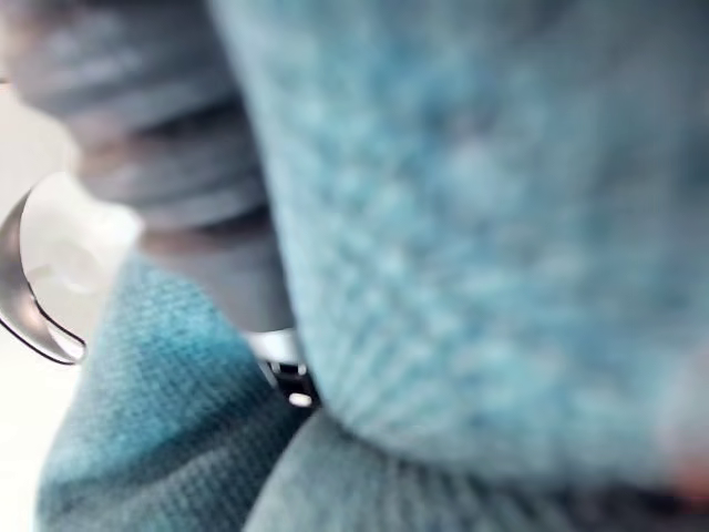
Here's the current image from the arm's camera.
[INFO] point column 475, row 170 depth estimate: 0.04 metres
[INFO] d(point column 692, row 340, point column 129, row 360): 0.10 metres
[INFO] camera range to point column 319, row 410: 0.07 metres
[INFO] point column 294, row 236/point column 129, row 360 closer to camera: Point column 294, row 236
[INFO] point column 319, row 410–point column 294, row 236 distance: 0.03 metres
